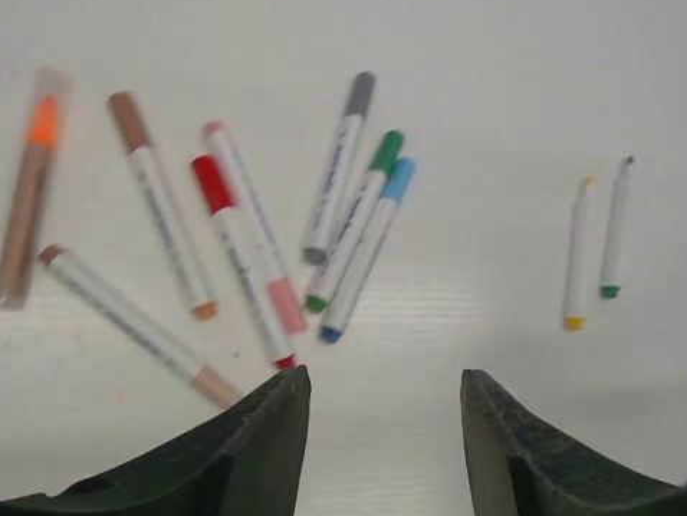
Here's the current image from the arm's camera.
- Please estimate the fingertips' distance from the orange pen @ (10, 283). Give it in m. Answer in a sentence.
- The Euclidean distance from the gripper fingertips to the orange pen is 0.213 m.
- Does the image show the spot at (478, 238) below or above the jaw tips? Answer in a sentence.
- In the image, the spot at (478, 238) is above the jaw tips.
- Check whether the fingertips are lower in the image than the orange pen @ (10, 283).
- Yes.
